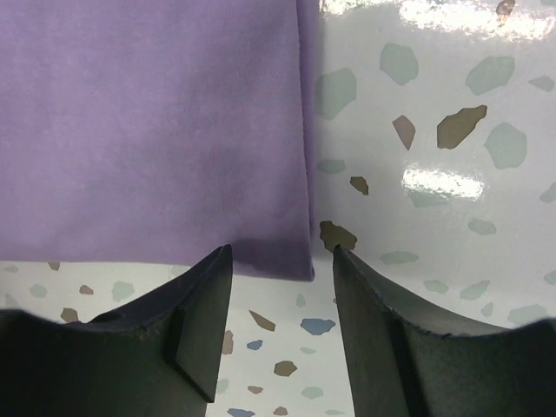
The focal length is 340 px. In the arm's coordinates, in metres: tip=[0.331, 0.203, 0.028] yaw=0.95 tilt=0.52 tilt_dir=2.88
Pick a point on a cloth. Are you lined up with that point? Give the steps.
Cloth: at (157, 134)
Going straight down, the gripper lands at: (285, 246)
Offset right in the picture: about -0.055 m
Offset up in the picture: about 0.050 m
Picture right, in the arm's axes = (cos(yaw), sin(yaw)) = (cos(0.95), sin(0.95)) = (0.582, 0.813)
Picture up, in the arm's axes = (-sin(yaw), cos(yaw)) = (-0.813, 0.582)
Move = offset right * picture right + offset up * picture up = -0.055 * (0.582, 0.813) + 0.050 * (-0.813, 0.582) = (-0.073, -0.016) m
Target = tip + move = (0.331, 0.203) + (-0.073, -0.016) = (0.258, 0.187) m
Distance to move = sqrt((-0.073)^2 + (-0.016)^2) = 0.075 m
Lined up (within 0.02 m)? 0.075 >= 0.02, so no
